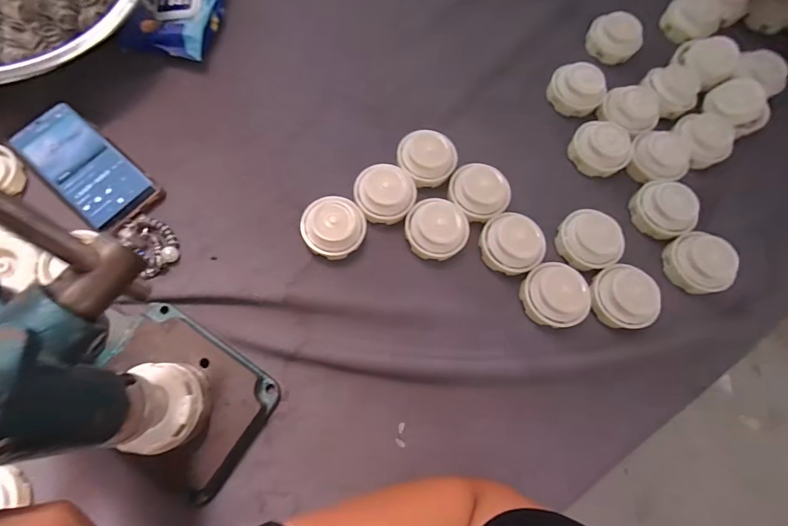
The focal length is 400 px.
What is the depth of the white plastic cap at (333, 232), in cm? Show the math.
Endpoints: (299, 227), (367, 227)
Real size ≈ 6.9 cm
Size in pixels = 367 - 299 = 68 px
Depth = focal length × real size / size in pixels = 400 × 6.9 / 68 = 40.6 cm
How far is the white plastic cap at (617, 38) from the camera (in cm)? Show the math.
Endpoints: (585, 38), (643, 38)
Real size ≈ 7.4 cm
Size in pixels = 643 - 585 = 58 px
Depth = focal length × real size / size in pixels = 400 × 7.4 / 58 = 51.0 cm
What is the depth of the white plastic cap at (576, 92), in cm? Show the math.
Endpoints: (545, 89), (607, 89)
Real size ≈ 7.2 cm
Size in pixels = 607 - 545 = 62 px
Depth = focal length × real size / size in pixels = 400 × 7.2 / 62 = 46.5 cm
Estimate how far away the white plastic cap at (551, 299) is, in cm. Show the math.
Endpoints: (519, 295), (591, 296)
Real size ≈ 7.0 cm
Size in pixels = √((591 - 519)² + (296 - 295)²) = 72 px
Depth = focal length × real size / size in pixels = 400 × 7.0 / 72 = 38.9 cm
